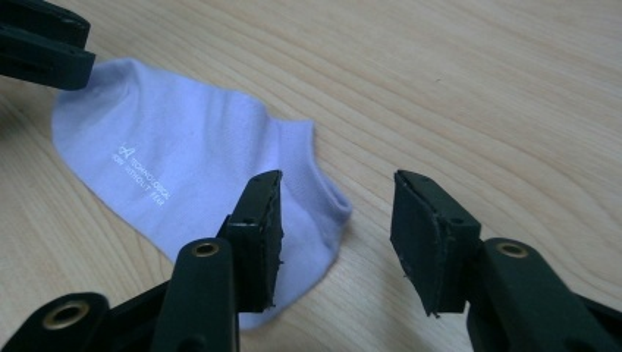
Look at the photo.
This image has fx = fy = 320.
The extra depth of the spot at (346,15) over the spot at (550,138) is 64 mm.
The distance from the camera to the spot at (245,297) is 76 mm.
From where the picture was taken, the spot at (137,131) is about 166 mm away.
